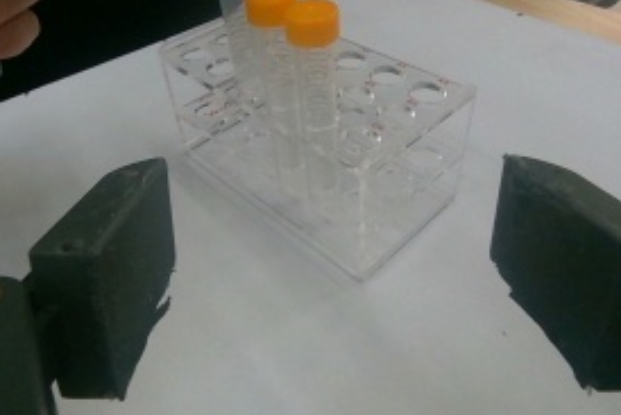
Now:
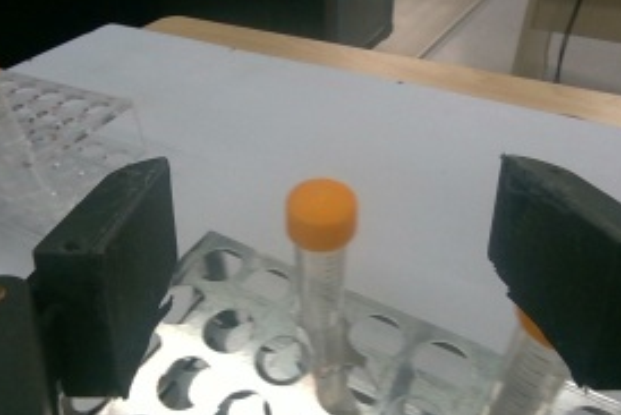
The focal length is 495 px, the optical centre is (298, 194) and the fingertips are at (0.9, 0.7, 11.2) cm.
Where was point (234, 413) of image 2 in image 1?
out of view
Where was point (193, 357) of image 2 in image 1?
out of view
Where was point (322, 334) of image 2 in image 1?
out of view
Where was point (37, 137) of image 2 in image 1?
[352, 124]
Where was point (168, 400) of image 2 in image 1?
out of view
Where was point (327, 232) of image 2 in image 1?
out of view
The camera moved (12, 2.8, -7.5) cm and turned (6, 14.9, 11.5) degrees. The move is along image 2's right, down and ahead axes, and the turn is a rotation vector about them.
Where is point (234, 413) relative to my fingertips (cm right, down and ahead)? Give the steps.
Match in image 1: out of view, so can't triangulate
Estimated depth ≈ 15.1 cm
Right of the camera = (x − centre x) × depth ÷ focal length = (234 − 298) × 15.1 ÷ 495 = -2.0 cm
Down from the camera = (y − centre y) × depth ÷ focal length = (413 − 194) × 15.1 ÷ 495 = 6.7 cm
Offset = (right, down, depth) − fingertips = (-2.0, 6.7, 15.1) − (0.9, 0.7, 11.2) = (-2.9, 6.0, 3.9) cm
Between the fingers? no
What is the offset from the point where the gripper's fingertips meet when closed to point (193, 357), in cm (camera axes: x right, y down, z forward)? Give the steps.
Match in image 1: out of view, so can't triangulate
Estimated depth ≈ 16.7 cm
Right of the camera = (x − centre x) × depth ÷ focal length = (193 − 298) × 16.7 ÷ 495 = -3.5 cm
Down from the camera = (y − centre y) × depth ÷ focal length = (357 − 194) × 16.7 ÷ 495 = 5.5 cm
Offset = (right, down, depth) − fingertips = (-3.5, 5.5, 16.7) − (0.9, 0.7, 11.2) = (-4.4, 4.8, 5.5) cm
Between the fingers? no
